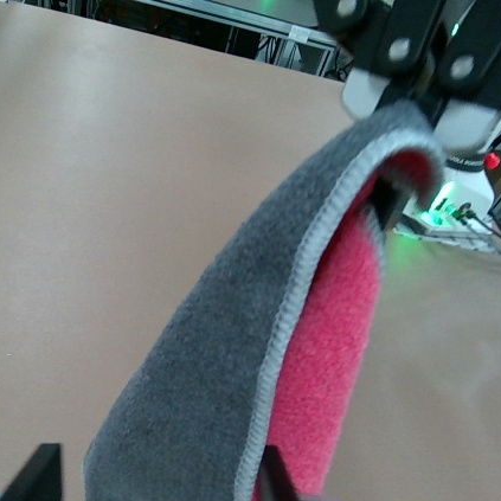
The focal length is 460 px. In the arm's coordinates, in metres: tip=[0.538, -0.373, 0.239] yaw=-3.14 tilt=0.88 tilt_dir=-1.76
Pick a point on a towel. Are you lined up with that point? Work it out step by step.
Towel: at (220, 391)
Spot straight below the gripper: (151, 482)
Gap right in the picture ≈ 0.014 m
Gap up in the picture ≈ 0.010 m
Picture right, in the arm's axes = (cos(yaw), sin(yaw)) = (cos(-3.14), sin(-3.14)) = (-1.000, -0.002)
Picture up, in the arm's axes = (-sin(yaw), cos(yaw)) = (0.002, -1.000)
Move = gap right * picture right + gap up * picture up = 0.014 * (-1.000, -0.002) + 0.010 * (0.002, -1.000) = (-0.014, -0.010) m
Goal = tip + move = (0.538, -0.373) + (-0.014, -0.010) = (0.524, -0.383) m
Length of the move = sqrt((-0.014)^2 + (-0.010)^2) = 0.017 m
Lined up (within 0.02 m)? 0.017 < 0.02, so yes
